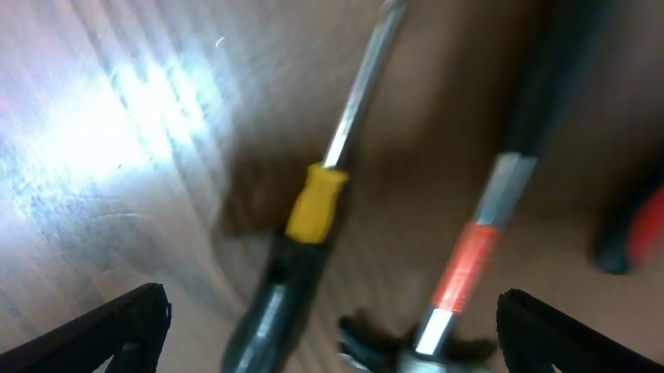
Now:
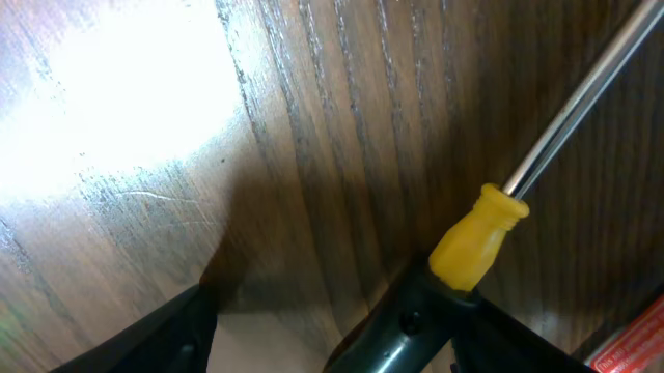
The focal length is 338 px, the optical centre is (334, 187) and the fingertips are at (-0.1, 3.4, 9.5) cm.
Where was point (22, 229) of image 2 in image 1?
out of view
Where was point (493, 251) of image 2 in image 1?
[326, 212]
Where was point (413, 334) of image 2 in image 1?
[280, 282]
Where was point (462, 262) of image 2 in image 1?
[305, 223]
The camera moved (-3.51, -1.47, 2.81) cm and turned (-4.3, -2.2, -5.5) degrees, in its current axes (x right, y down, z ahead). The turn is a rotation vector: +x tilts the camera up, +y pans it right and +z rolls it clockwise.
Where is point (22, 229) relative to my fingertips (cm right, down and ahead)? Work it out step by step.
Same point in image 1: out of view, so can't triangulate
Estimated depth ≈ 8.7 cm
Right of the camera = (x - centre x) * depth / focal length = (22 - 334) * 8.7 / 338 = -8.0 cm
Down from the camera = (y - centre y) * depth / focal length = (229 - 187) * 8.7 / 338 = 1.1 cm
From the fingertips = (right, down, depth) - fingertips = (-8.0, 1.1, 8.7) - (-0.1, 3.4, 9.5) = (-7.9, -2.3, -0.8) cm
Would the fingertips close on that exact spot? no
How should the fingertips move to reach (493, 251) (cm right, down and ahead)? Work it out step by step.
Same point in image 1: (326, 212)
Lens distortion: small
Corrected for the turn = (326, 212) rotated by (4.3, 2.2, 5.5) degrees = (338, 186)
Disparity in x = 338 - 493 = -155 px
Pixels from centre = 338 - 334 = 4 px
Depth = (focal length * move right - pixels from centre * move ahead) / disparity = (338 * (-3.51) - 4 * 2.81) / (-155) = (-1186.38 - 11.24) / (-155) = -1197.62 / (-155) = 7.7 cm
Right of the camera = (x - centre x) * depth / focal length = (493 - 334) * 7.7 / 338 = 3.6 cm
Down from the camera = (y - centre y) * depth / focal length = (251 - 187) * 7.7 / 338 = 1.5 cm
From the fingertips = (right, down, depth) - fingertips = (3.6, 1.5, 7.7) - (-0.1, 3.4, 9.5) = (3.7, -1.9, -1.8) cm
Would the fingertips close on that exact spot? no
